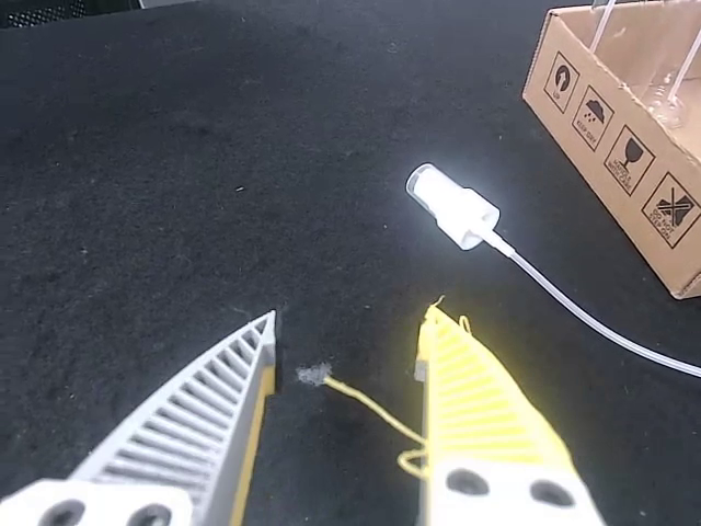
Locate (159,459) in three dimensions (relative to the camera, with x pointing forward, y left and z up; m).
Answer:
(0.081, 0.029, -0.033)

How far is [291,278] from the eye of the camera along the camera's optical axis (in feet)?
0.681

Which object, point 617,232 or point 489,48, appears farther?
point 489,48

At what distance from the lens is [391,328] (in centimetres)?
19.5

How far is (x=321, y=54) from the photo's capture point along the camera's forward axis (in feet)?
1.064

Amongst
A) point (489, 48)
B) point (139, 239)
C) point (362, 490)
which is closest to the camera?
point (362, 490)

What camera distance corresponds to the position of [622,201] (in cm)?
21.8

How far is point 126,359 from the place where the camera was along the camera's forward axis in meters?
0.185

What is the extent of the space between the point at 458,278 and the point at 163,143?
0.167m

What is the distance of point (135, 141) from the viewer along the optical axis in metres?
0.263

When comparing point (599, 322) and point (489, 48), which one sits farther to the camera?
point (489, 48)

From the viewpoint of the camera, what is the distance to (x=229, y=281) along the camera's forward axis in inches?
8.12

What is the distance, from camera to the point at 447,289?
8.08 inches

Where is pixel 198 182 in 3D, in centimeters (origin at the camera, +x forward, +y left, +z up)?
(24.2, 6.9, 3.6)

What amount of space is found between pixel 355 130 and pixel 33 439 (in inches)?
7.86

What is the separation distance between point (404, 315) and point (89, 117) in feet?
0.689

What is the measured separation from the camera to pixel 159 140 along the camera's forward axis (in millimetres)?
264

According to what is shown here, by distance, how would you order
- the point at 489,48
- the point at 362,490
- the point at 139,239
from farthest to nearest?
the point at 489,48 > the point at 139,239 > the point at 362,490

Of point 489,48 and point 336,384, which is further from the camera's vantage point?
point 489,48

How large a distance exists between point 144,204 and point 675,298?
23.2 cm

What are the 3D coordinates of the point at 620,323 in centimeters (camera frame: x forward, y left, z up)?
(19.5, -10.9, -2.6)

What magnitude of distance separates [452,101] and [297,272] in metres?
0.149

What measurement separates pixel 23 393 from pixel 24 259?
0.063 m
